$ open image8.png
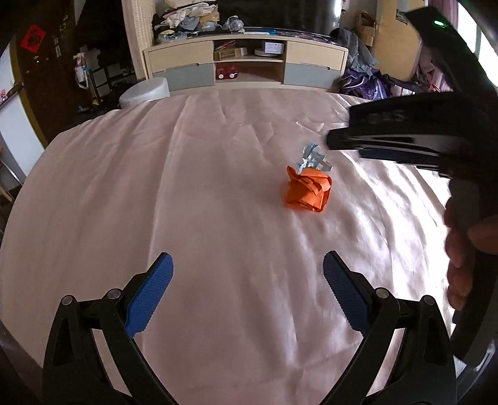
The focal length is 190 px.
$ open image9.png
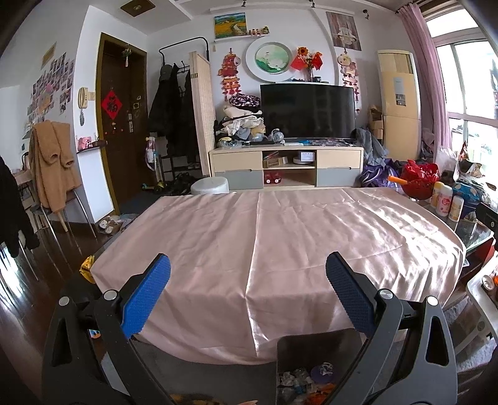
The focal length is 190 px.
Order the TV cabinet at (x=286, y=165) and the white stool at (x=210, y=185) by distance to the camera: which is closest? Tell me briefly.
That's the white stool.
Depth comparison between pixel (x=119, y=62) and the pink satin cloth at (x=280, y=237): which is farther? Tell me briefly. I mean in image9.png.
Pixel (x=119, y=62) is the more distant one.
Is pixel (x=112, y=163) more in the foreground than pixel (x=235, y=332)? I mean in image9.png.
No
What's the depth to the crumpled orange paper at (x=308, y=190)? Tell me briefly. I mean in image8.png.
Around 17.1 centimetres.
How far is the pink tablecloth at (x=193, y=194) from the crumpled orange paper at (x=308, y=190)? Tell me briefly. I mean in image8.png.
11.3 centimetres
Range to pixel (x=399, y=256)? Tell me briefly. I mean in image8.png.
Around 14.7 centimetres.
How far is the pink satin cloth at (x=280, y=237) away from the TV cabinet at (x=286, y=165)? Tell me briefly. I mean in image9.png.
Around 144.1 centimetres.
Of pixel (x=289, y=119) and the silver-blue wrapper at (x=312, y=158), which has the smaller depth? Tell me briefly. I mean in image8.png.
I'd say the silver-blue wrapper at (x=312, y=158).
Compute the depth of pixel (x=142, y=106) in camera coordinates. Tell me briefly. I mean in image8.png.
The depth is 32.9 centimetres.
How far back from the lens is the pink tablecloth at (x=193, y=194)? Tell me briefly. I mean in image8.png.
18.9 centimetres or so.
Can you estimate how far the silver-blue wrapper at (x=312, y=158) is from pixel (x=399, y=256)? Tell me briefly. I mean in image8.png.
It comes to 13.9 centimetres.
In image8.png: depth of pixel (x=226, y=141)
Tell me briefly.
Close to 24.3 centimetres.
